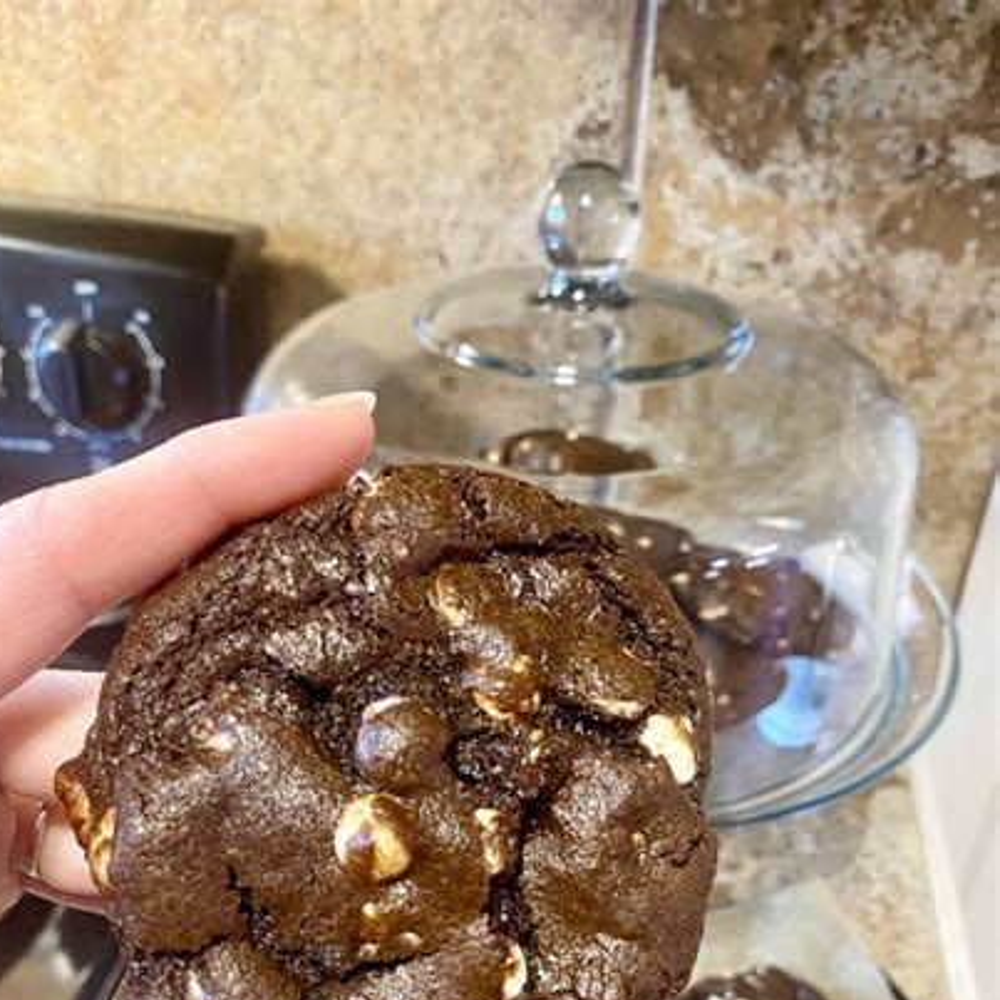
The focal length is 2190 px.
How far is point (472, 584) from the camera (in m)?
0.57
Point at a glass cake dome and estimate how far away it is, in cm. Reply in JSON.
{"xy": [681, 475], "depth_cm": 80.7}
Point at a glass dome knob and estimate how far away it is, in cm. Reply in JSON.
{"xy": [586, 229], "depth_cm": 79.0}
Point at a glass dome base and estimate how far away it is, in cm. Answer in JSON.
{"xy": [884, 718], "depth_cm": 84.6}
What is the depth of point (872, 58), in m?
0.79
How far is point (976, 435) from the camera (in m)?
0.87
